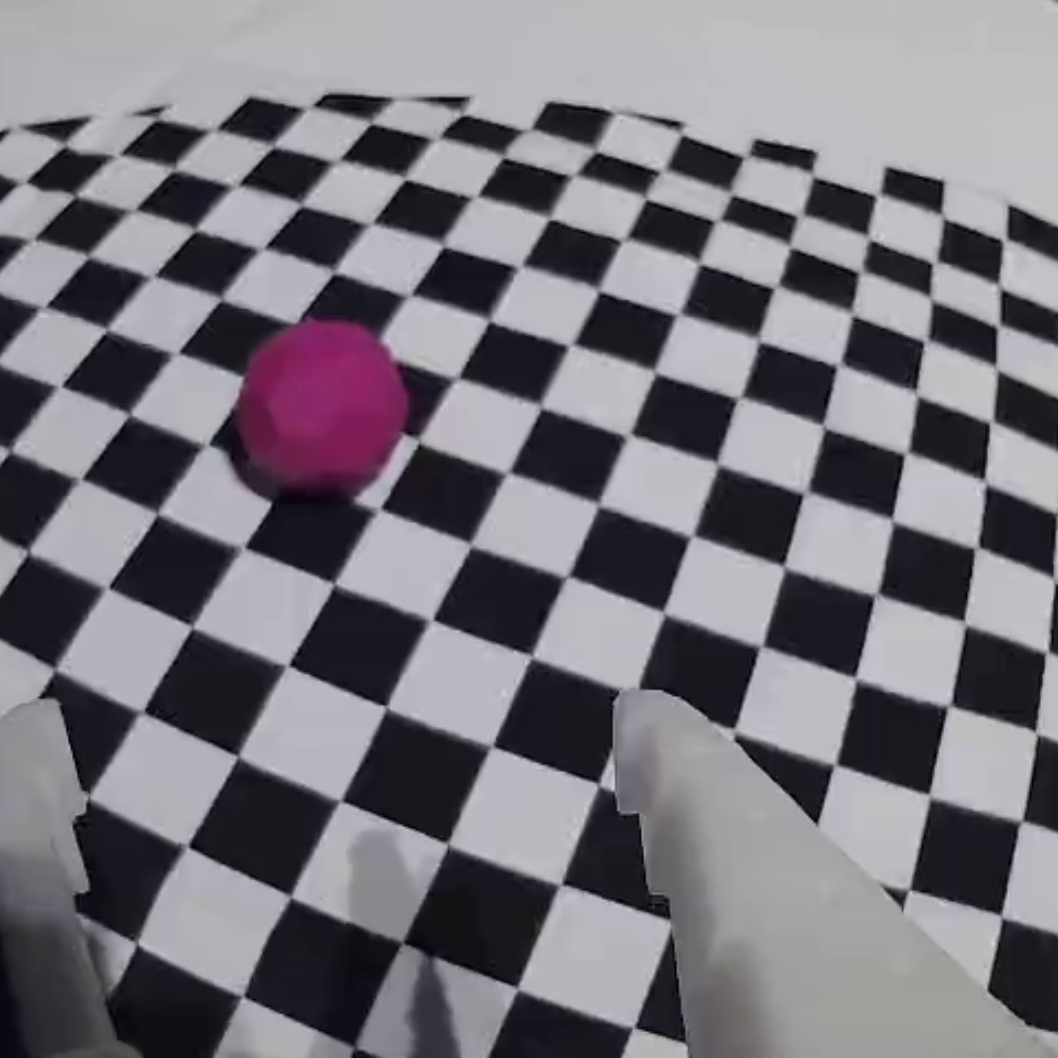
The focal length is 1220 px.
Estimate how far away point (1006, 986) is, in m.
0.19
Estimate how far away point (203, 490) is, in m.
0.24
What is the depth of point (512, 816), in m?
0.20
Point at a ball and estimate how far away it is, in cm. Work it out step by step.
Position in the image: (322, 400)
Endpoints: (317, 491), (324, 319)
Apparent span = sqrt((324 - 317)^2 + (491 - 319)^2) = 172 px
Real span ≈ 3.3 cm
Distance from the camera = focal length * real span / apparent span = 1220 * 3.3 / 172 = 23.4 cm
